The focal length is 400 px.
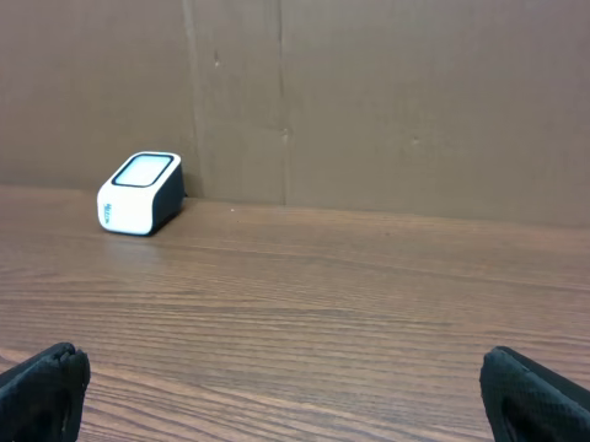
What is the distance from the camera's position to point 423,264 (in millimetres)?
487

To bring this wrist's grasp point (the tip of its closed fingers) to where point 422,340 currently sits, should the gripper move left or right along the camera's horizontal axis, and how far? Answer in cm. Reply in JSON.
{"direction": "right", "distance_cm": 11.8}

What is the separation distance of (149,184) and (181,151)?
0.419 ft

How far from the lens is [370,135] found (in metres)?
0.582

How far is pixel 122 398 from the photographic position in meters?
0.312

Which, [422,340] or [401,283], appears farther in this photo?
[401,283]

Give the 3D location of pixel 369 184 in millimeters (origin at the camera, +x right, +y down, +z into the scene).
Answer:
(114, -56, 615)

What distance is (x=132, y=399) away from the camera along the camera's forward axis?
311 millimetres

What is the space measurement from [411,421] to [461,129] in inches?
15.88

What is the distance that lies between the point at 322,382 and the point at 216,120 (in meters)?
0.444

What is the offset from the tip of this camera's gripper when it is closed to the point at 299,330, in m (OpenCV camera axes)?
(0.005, 0.070, 0.286)

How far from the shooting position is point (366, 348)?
35.9cm

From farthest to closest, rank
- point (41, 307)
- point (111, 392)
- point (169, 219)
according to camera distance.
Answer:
point (169, 219) → point (41, 307) → point (111, 392)

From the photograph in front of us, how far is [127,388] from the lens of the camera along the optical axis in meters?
0.321

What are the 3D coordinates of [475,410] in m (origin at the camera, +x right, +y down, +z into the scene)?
(0.135, 0.142, 0.298)

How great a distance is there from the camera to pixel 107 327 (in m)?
0.388

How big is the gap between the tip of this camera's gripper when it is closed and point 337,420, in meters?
0.230

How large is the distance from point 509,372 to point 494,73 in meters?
0.525

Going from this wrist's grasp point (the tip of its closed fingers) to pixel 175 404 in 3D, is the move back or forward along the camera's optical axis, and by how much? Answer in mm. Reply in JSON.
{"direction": "forward", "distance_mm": 212}

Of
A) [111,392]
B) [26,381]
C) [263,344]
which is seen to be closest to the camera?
[26,381]

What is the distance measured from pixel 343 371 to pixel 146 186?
0.377 meters

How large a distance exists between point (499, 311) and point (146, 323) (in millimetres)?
354

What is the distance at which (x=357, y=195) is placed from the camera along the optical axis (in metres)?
0.628

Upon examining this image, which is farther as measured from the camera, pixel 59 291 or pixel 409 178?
pixel 409 178

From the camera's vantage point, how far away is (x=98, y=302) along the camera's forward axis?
42.5cm

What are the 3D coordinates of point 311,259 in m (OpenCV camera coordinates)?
(0.021, 0.048, 0.499)

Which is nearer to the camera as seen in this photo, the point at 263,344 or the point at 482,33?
the point at 263,344
